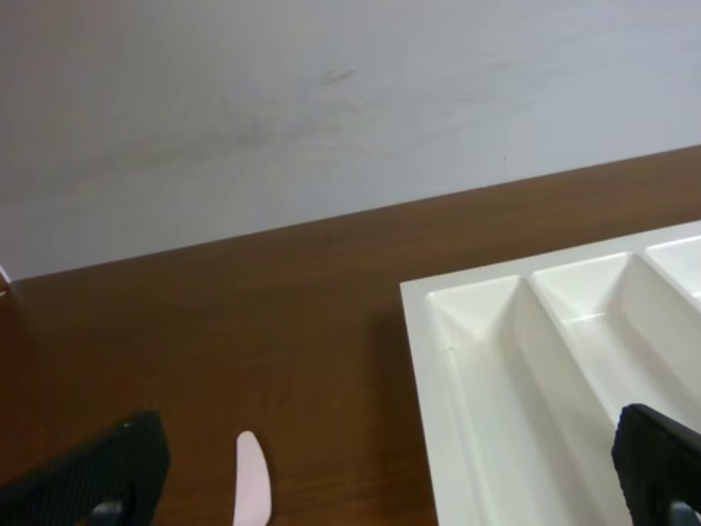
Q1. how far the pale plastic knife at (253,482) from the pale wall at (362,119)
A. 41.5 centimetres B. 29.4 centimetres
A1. A

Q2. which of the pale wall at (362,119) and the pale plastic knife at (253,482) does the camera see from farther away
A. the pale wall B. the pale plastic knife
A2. A

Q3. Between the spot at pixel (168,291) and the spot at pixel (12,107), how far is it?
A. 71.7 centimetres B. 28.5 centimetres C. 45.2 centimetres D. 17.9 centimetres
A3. B

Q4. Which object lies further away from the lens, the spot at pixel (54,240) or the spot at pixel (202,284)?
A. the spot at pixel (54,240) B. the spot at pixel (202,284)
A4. A

